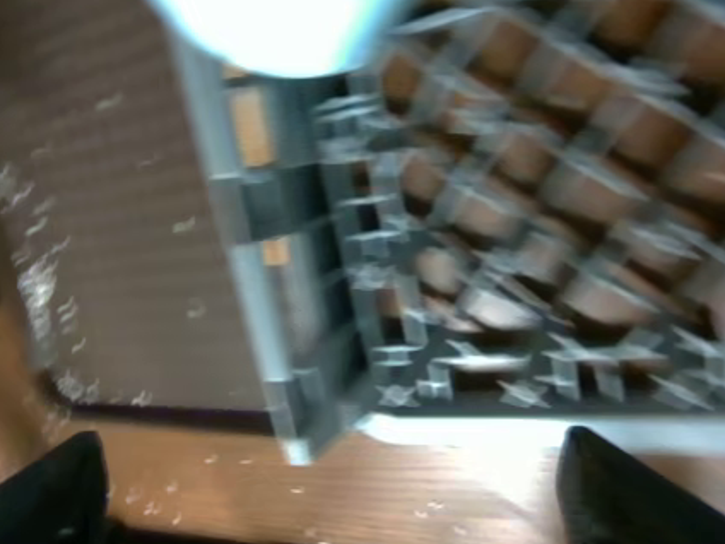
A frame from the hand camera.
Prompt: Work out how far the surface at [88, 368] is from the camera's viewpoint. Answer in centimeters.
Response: Around 45.6 centimeters

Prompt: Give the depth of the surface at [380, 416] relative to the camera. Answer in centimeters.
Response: Around 32.1 centimeters

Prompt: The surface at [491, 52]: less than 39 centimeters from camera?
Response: Yep

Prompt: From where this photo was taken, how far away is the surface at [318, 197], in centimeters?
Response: Around 30.4 centimeters

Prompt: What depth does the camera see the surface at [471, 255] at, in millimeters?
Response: Around 301 millimeters

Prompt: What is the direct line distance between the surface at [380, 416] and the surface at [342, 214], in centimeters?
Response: Around 11.8 centimeters

